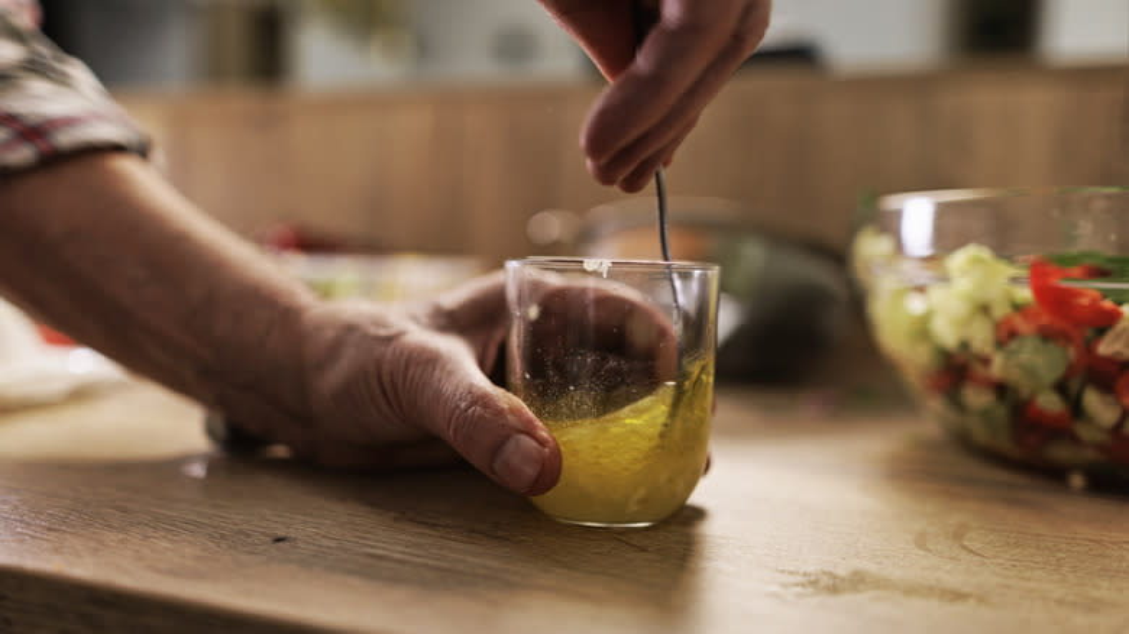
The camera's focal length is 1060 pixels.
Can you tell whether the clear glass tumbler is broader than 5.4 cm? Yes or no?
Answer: Yes.
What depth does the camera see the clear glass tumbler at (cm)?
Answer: The camera is 36.6 cm from the clear glass tumbler.
